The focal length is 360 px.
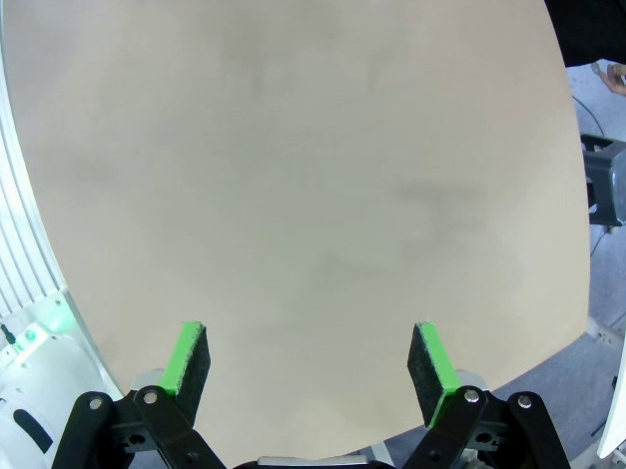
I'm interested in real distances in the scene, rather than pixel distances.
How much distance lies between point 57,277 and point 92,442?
464 mm

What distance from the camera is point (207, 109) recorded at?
28.3 cm

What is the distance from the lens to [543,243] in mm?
362

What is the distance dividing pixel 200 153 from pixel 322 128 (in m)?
0.106

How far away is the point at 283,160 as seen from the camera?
30.1 centimetres

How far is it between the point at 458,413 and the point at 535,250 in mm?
358

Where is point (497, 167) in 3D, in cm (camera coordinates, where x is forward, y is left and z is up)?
(33.3, -18.9, 7.0)

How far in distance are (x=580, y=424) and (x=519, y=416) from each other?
106.34 inches

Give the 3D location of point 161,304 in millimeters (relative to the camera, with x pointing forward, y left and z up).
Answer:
(311, 141, -65)

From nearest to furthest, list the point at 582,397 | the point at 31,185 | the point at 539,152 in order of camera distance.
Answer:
the point at 31,185 → the point at 539,152 → the point at 582,397

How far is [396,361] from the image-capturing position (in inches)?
14.16

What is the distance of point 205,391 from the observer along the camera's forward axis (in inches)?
13.17

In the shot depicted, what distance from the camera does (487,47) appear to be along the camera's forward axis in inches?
12.02

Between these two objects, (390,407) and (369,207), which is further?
(390,407)

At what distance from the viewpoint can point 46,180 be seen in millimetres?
270

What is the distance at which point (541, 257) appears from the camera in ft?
1.199

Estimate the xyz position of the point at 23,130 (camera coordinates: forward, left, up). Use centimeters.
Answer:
(25.5, 27.7, 10.2)

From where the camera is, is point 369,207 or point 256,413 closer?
point 369,207

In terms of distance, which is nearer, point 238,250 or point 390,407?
point 238,250

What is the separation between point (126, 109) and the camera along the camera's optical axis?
0.889 ft

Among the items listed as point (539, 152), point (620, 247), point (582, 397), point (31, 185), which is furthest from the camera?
point (582, 397)

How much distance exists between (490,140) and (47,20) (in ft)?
1.510

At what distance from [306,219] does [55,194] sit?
9.38 inches
